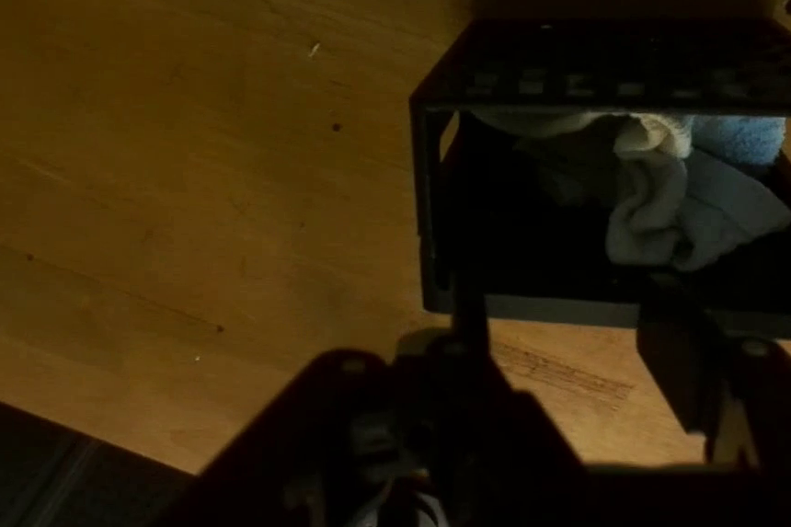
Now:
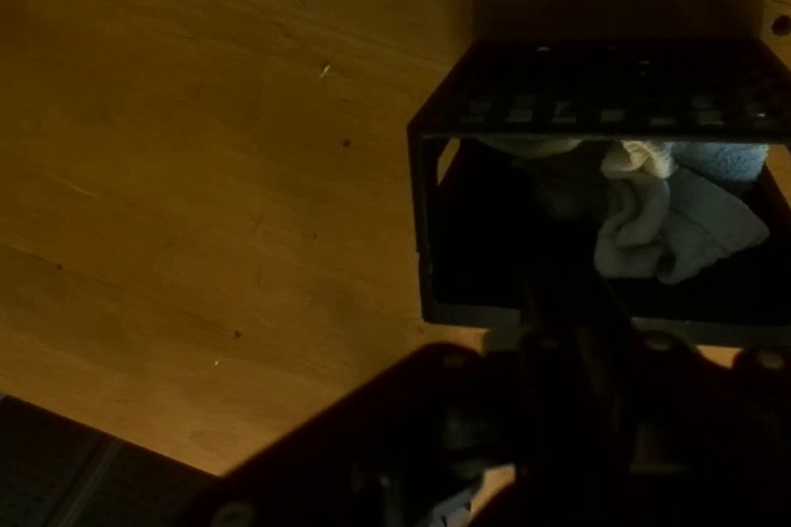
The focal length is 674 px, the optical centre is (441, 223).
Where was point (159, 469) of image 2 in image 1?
[137, 469]
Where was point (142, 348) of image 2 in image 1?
[118, 343]
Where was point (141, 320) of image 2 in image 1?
[117, 314]
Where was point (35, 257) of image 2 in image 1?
[4, 248]
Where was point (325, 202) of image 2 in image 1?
[313, 190]
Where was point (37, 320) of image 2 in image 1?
[6, 314]
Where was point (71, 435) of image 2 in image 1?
[45, 434]
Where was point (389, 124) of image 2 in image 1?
[381, 107]
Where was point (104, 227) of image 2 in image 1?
[78, 216]
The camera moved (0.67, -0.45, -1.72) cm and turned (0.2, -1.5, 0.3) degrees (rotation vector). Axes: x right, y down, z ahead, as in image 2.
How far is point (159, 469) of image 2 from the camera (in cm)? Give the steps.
Match in image 1: (137, 469)
Lens distortion: small
Corrected for the turn = (137, 469) rotated by (-0.2, 1.5, -0.3) degrees = (159, 470)
Shift in y = 470 − 469 = 1 px, too small to triangulate
Estimated depth ≈ 103.8 cm
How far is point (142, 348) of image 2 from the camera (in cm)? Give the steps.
Match in image 1: (118, 343)
Lens distortion: small
Corrected for the turn = (118, 343) rotated by (-0.2, 1.5, -0.3) degrees = (140, 346)
Shift in x = 140 − 142 = -2 px, too small to triangulate
Estimated depth ≈ 49.6 cm
